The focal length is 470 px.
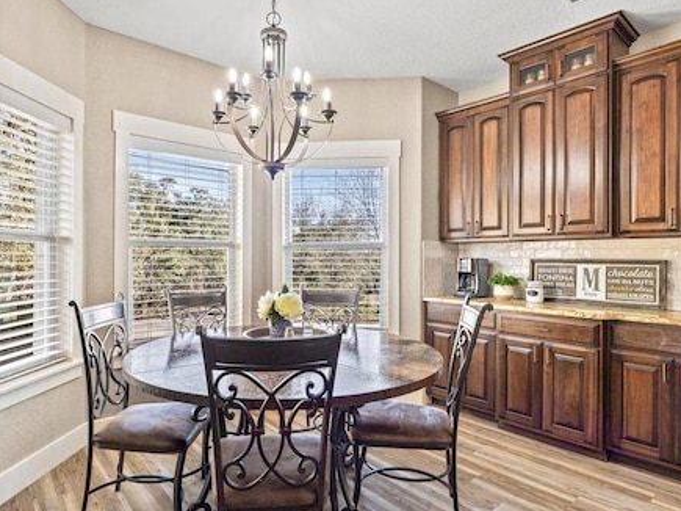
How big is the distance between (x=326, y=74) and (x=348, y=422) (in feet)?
9.79

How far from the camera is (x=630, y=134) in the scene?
3181 mm

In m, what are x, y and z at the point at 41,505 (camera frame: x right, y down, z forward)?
(-1.56, 1.30, 2.34)

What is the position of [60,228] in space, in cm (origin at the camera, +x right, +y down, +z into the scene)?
(-181, -17, 296)

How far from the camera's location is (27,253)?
8.94 ft

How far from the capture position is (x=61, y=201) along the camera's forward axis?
9.75 ft

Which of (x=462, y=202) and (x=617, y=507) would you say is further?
(x=462, y=202)

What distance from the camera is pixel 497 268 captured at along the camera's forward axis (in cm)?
424

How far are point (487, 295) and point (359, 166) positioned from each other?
163 centimetres

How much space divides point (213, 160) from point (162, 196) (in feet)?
1.76

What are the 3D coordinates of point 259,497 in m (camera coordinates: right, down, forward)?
(-0.29, 0.85, 1.62)

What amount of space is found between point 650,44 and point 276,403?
11.7 ft

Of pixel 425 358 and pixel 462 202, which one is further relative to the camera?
pixel 462 202

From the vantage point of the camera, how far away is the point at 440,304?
402 cm

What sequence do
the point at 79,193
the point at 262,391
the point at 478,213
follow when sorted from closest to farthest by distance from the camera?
the point at 262,391, the point at 79,193, the point at 478,213

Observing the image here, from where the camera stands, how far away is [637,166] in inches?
124

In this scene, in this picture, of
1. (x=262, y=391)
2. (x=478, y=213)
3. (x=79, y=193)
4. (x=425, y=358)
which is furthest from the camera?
(x=478, y=213)

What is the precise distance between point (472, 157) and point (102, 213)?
2.97m

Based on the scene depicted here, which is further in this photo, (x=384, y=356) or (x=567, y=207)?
(x=567, y=207)

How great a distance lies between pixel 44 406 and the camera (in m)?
2.74

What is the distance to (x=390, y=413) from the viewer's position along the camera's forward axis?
7.48 ft

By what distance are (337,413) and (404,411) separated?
34 cm

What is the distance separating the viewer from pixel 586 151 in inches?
132
